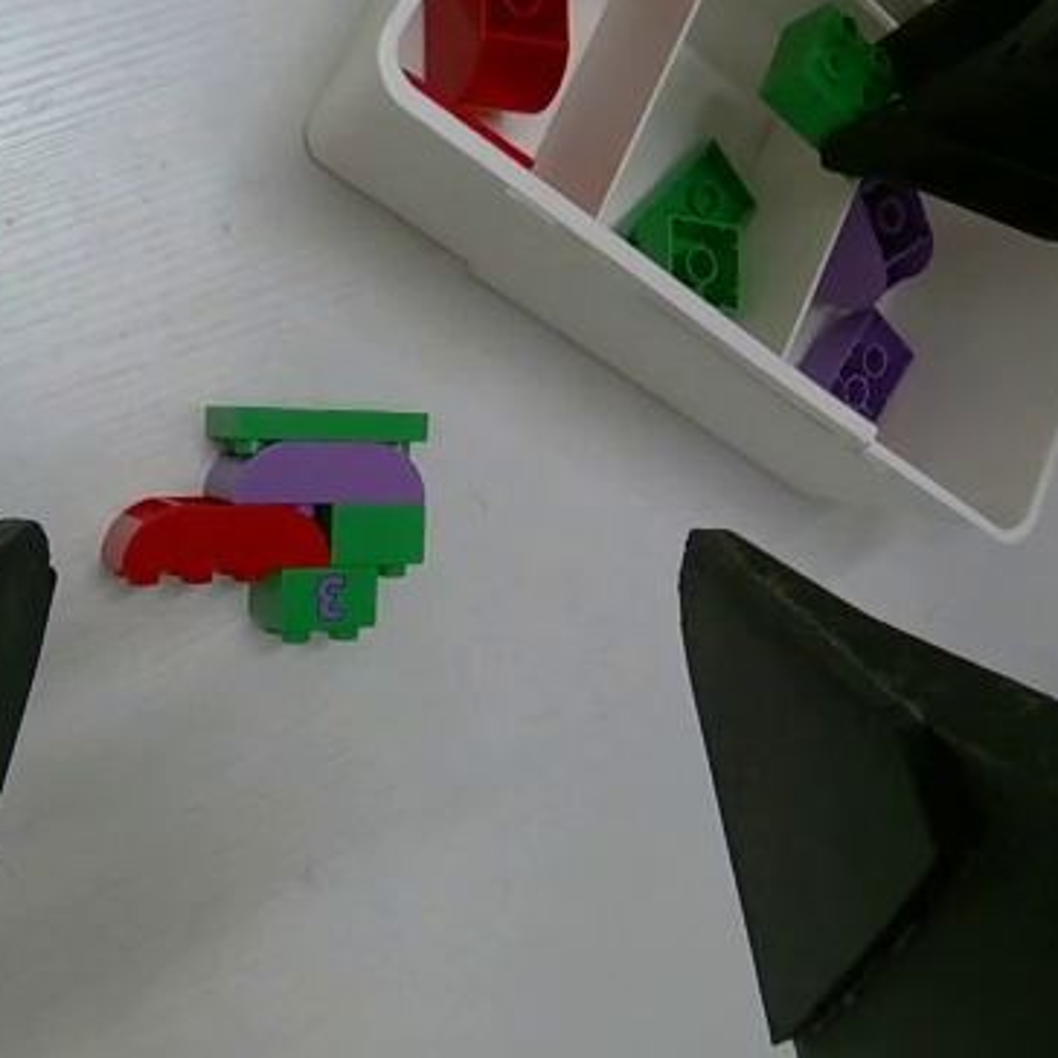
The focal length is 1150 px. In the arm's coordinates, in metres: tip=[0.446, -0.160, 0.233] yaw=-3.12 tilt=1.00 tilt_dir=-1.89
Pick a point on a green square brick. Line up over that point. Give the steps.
Green square brick: pixel (300, 603)
Spot straight below the gripper: (60, 499)
Offset right in the picture ≈ 0.065 m
Offset up in the picture ≈ -0.031 m
Picture right, in the arm's axes = (cos(yaw), sin(yaw)) = (cos(-3.12), sin(-3.12)) = (-1.000, -0.022)
Picture up, in the arm's axes = (-sin(yaw), cos(yaw)) = (0.022, -1.000)
Move = offset right × picture right + offset up × picture up = 0.065 × (-1.000, -0.022) + (-0.031) × (0.022, -1.000) = (-0.066, 0.030) m
New position = tip + move = (0.446, -0.160) + (-0.066, 0.030) = (0.380, -0.130) m
Length of the move = √((-0.066)² + 0.030²) = 0.072 m
Lined up before moving (within 0.02 m)? 0.072 ≥ 0.02, so no
